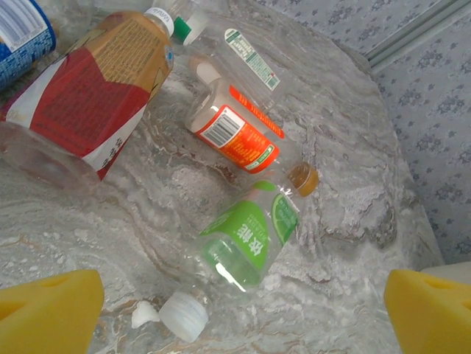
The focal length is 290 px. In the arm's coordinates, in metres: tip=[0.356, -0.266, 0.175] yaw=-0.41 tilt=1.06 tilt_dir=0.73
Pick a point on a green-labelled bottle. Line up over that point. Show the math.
Green-labelled bottle: at (246, 240)
Where the gripper would land: (113, 305)
Gap right in the picture ≈ 0.076 m
Gap up in the picture ≈ 0.048 m
Picture right, in the arm's axes = (cos(yaw), sin(yaw)) = (cos(-0.41), sin(-0.41)) = (0.917, -0.399)
Picture up, in the arm's axes = (-sin(yaw), cos(yaw)) = (0.399, 0.917)
Move = gap right × picture right + gap up × picture up = 0.076 × (0.917, -0.399) + 0.048 × (0.399, 0.917) = (0.089, 0.014) m
New position = tip + move = (0.356, -0.266) + (0.089, 0.014) = (0.445, -0.252) m
Distance to move = √(0.089² + 0.014²) = 0.090 m
Lined up before the move (within 0.02 m)? 0.090 ≥ 0.02, so no
